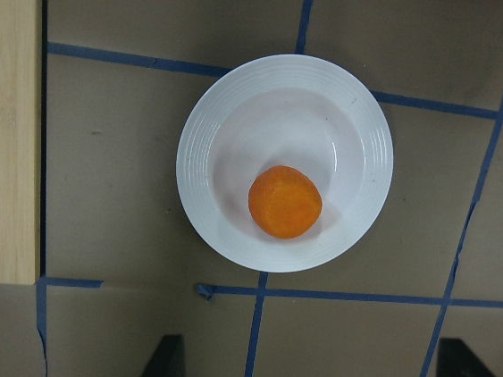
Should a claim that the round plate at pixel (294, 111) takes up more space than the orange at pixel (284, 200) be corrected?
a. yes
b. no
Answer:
b
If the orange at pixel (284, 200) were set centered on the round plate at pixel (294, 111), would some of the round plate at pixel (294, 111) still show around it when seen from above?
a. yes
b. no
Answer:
a
